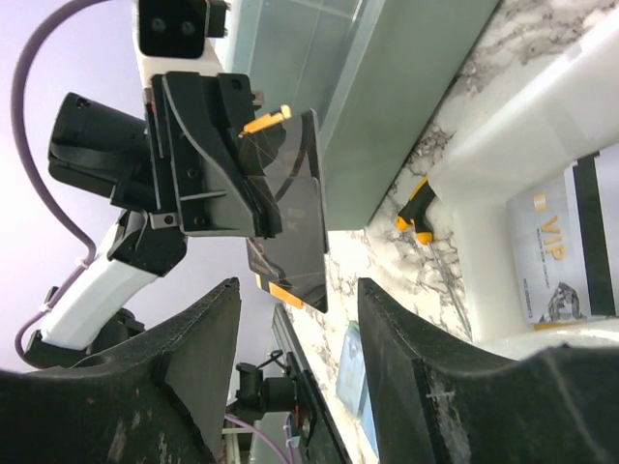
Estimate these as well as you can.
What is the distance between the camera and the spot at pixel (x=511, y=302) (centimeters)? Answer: 25.1 centimetres
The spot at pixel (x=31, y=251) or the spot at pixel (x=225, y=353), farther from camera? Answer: the spot at pixel (x=31, y=251)
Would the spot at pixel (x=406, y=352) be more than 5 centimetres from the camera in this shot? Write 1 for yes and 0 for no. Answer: 1
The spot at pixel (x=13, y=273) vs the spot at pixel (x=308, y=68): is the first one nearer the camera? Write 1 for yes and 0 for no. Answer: 0
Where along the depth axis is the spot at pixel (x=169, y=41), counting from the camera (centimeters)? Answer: 24.0 centimetres
